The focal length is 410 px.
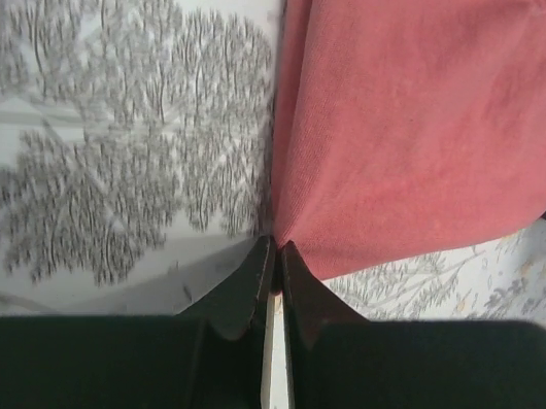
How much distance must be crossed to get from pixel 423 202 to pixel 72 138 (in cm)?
15.1

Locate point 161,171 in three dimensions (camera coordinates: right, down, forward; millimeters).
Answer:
(-33, -10, 121)

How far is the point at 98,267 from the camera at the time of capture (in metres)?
0.12

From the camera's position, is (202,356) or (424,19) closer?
(202,356)

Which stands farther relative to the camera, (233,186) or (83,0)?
(233,186)

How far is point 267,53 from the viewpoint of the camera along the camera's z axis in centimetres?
12.7

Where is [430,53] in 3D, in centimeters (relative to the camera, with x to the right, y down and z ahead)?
(6.3, -6.1, 15.9)

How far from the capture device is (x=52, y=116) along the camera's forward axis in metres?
0.10

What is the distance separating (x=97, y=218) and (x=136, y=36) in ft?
0.17

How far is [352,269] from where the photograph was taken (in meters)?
0.18

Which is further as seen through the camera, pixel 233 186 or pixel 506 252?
pixel 506 252

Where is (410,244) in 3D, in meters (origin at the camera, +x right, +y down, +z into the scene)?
(0.065, 0.019, 0.190)

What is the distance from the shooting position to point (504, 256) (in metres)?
0.28

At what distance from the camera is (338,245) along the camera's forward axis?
0.16m

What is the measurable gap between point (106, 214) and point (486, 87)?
177 mm

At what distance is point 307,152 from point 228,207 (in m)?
0.03

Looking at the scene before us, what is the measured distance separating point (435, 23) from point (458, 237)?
11.0 centimetres

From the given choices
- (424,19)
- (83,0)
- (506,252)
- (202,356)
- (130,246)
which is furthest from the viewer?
(506,252)

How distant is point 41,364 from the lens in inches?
1.27

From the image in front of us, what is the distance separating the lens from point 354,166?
0.15 m

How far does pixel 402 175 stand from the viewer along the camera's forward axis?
0.17 metres

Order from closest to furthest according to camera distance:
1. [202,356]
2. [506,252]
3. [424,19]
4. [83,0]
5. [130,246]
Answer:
1. [202,356]
2. [83,0]
3. [130,246]
4. [424,19]
5. [506,252]

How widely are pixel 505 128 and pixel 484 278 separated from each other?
119 mm
